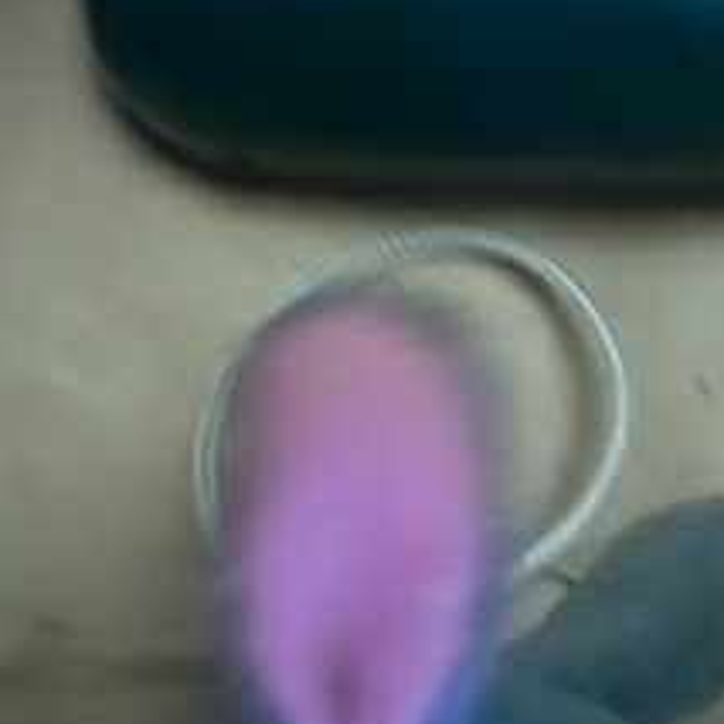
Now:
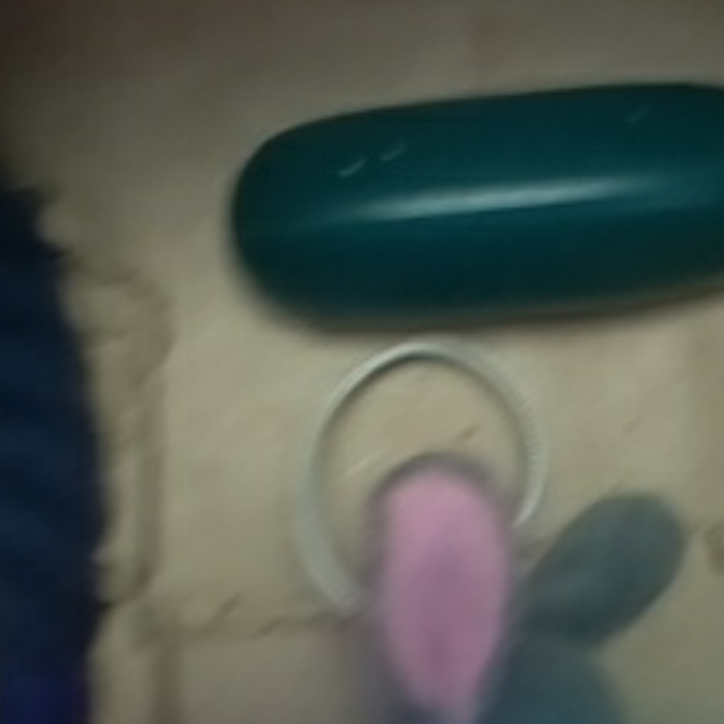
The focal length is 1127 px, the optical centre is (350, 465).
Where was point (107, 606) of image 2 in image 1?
out of view
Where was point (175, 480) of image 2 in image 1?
out of view
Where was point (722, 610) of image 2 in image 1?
out of view
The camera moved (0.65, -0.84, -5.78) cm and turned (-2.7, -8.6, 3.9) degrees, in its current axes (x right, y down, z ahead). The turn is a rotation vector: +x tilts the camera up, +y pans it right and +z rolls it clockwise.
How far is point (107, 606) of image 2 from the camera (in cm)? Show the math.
Match in image 1: out of view, so can't triangulate
Estimated depth ≈ 13.9 cm
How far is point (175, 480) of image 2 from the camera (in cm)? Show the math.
Match in image 1: out of view, so can't triangulate
Estimated depth ≈ 14.6 cm
